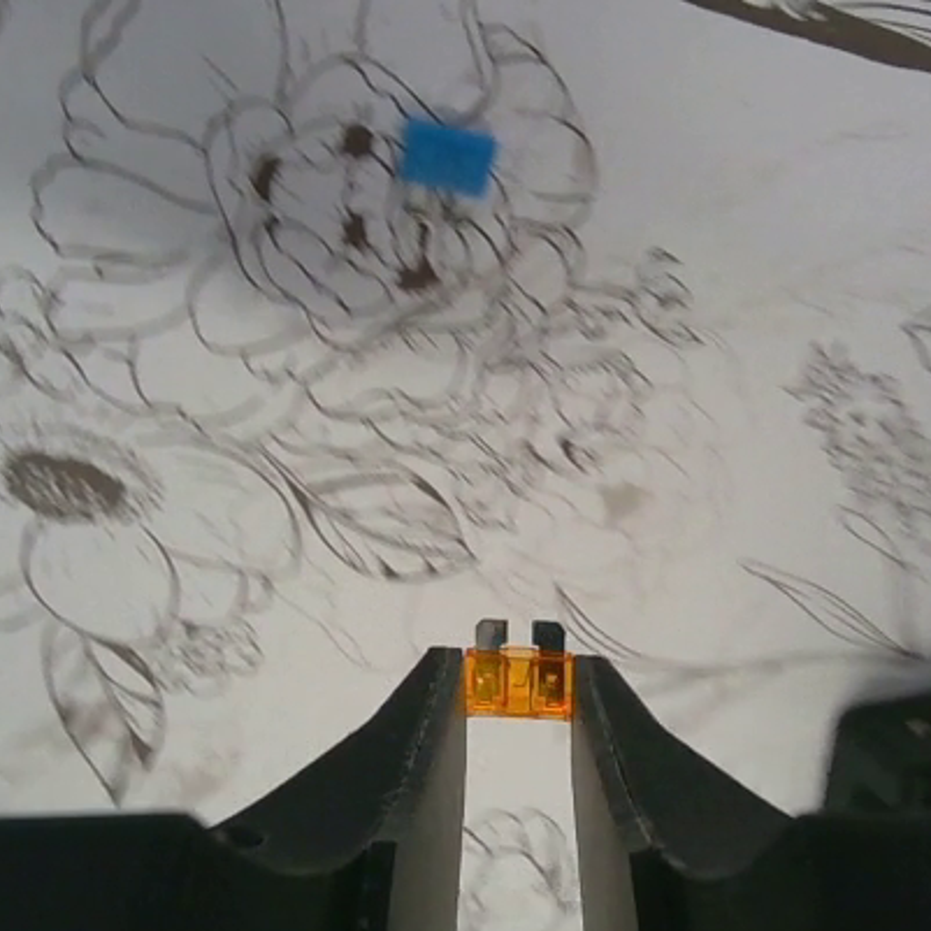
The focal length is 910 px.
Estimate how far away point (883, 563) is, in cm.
27.3
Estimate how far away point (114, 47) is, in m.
0.16
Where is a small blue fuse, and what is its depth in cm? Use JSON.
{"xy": [449, 161], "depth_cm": 18.5}
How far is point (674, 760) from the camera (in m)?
0.10
